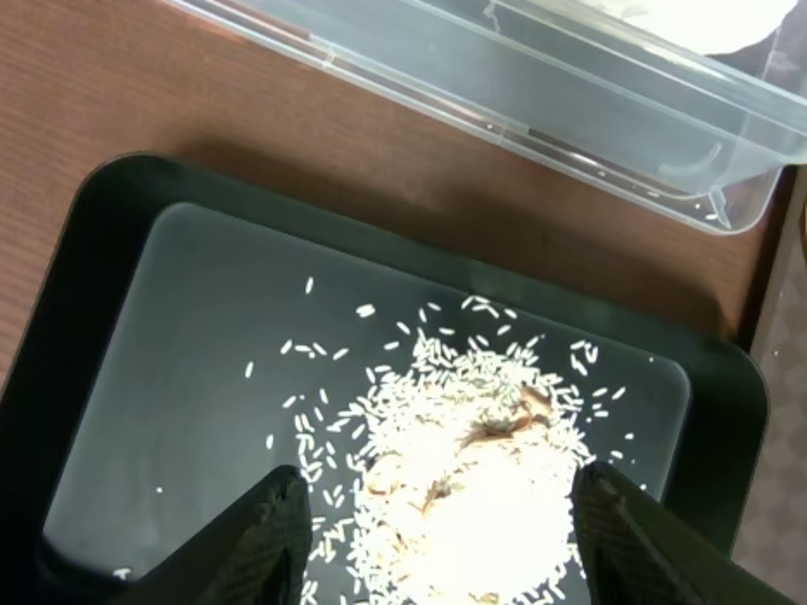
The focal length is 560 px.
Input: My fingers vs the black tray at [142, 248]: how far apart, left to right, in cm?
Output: 12.5 left
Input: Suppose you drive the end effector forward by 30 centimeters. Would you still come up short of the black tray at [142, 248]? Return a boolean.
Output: false
